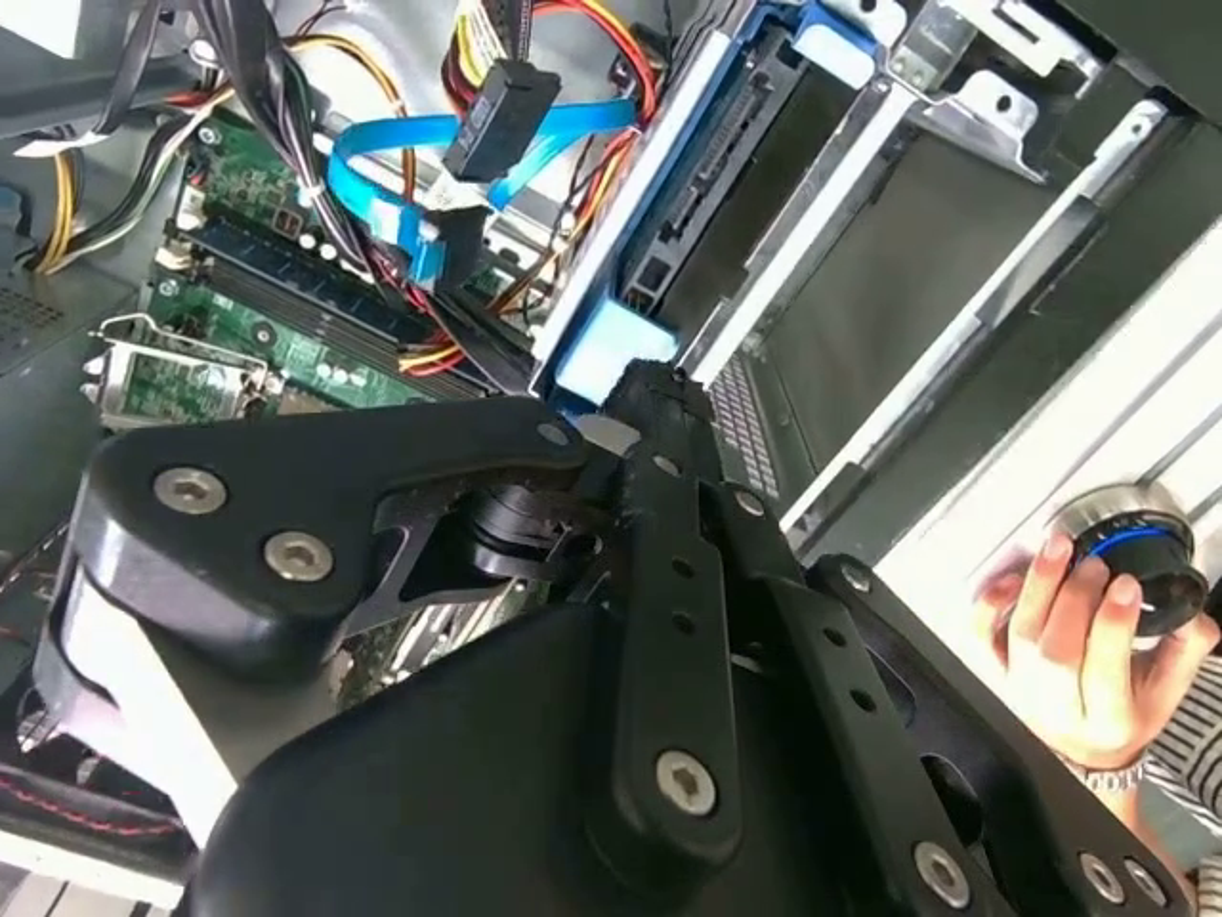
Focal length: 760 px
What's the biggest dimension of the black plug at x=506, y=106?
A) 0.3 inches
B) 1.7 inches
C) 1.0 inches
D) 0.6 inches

C)

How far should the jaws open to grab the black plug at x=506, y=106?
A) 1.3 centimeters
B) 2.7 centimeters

A)

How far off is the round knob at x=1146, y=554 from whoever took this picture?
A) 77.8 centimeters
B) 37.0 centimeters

B)

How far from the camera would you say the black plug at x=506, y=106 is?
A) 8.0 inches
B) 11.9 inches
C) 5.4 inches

C)

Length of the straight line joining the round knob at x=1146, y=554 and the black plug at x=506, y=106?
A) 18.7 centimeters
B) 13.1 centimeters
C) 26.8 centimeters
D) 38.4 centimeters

D)

